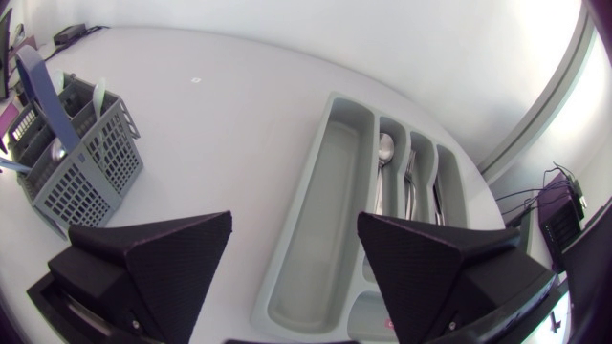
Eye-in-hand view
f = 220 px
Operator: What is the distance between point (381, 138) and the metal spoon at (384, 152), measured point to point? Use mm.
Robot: My estimate is 28 mm.
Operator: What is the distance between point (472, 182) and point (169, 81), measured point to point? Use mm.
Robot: My estimate is 740 mm.
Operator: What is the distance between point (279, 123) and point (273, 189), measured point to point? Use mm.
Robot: My estimate is 129 mm.
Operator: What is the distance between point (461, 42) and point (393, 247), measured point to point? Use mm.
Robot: My estimate is 663 mm.
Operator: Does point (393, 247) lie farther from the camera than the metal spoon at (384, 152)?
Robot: No
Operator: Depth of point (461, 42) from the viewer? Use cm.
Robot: The camera is 41.7 cm from point (461, 42).
